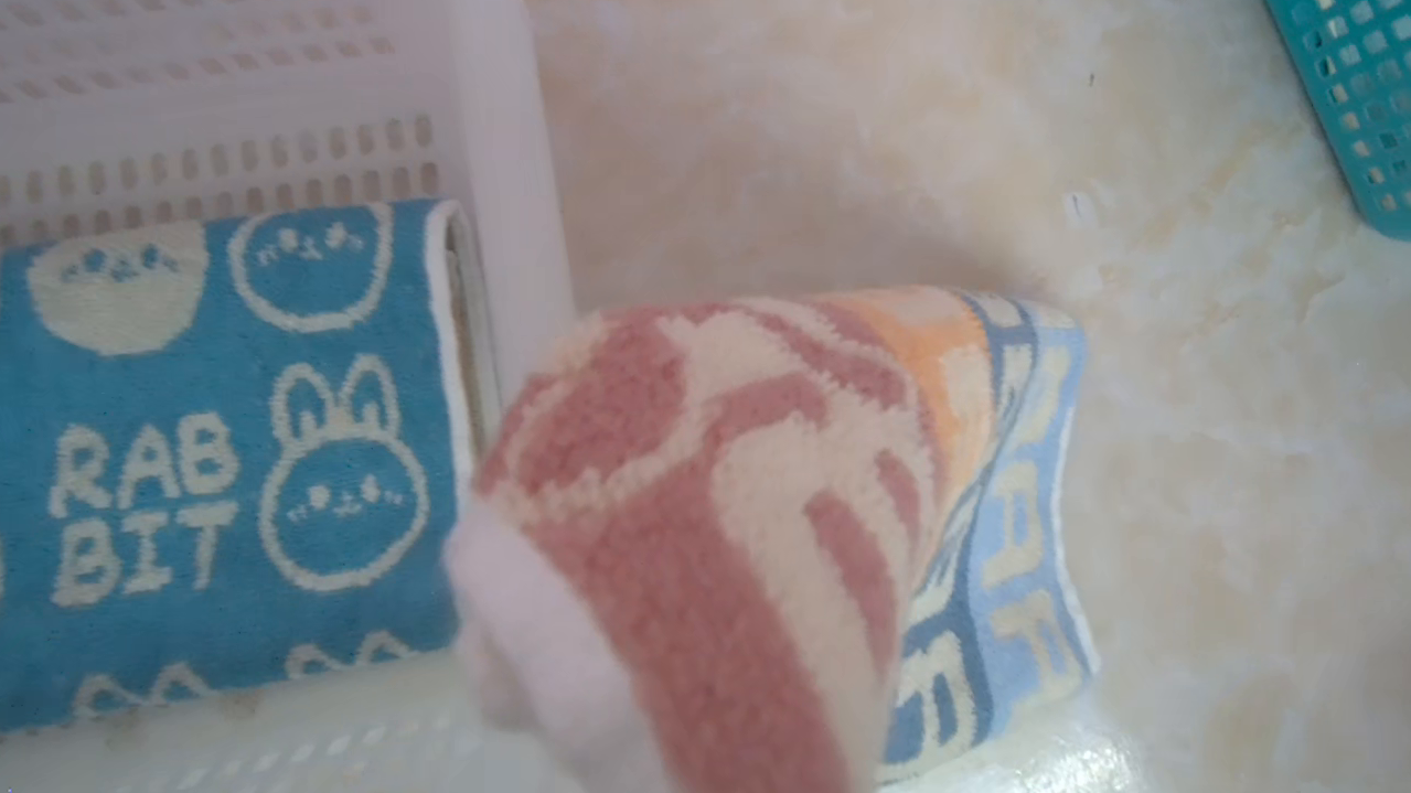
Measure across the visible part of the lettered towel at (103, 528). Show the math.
True size ≈ 13.2 cm
Edges: (61, 240), (130, 707)
Size in pixels = √((130 - 61)² + (707 - 240)²) = 472 px
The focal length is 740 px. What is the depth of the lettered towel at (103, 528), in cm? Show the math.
Distance = focal length · true size / size in pixels = 740 · 13.2 / 472 = 20.7 cm
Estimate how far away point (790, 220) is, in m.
0.28
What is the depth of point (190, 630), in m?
0.22
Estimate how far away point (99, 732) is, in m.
0.24
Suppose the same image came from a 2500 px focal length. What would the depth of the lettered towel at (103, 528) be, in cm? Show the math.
Distance = focal length · true size / size in pixels = 2500 · 13.2 / 472 = 69.9 cm
